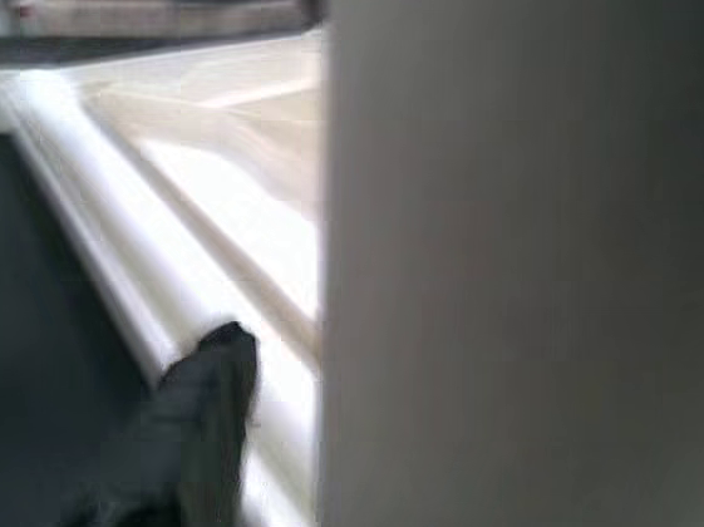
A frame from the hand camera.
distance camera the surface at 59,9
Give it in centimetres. 88.5 cm.
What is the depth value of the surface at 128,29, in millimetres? Estimated at 924 mm.
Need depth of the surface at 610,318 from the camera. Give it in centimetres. Estimated at 5.7 cm.
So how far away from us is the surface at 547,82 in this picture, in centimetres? The camera is 7.1 cm from the surface at 547,82.
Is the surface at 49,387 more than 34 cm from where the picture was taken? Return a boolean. False
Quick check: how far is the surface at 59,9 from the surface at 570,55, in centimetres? Straight line: 106.6 cm.
